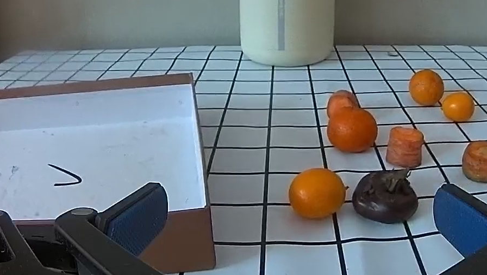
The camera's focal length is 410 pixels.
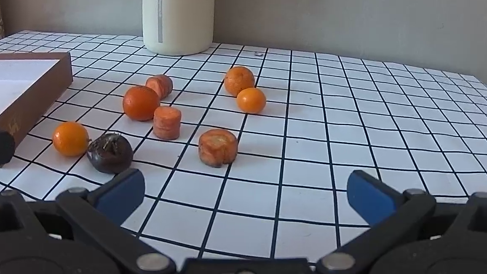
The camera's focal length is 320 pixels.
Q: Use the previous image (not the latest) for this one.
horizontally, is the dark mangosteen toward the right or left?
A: Right
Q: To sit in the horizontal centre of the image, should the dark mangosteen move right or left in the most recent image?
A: Right
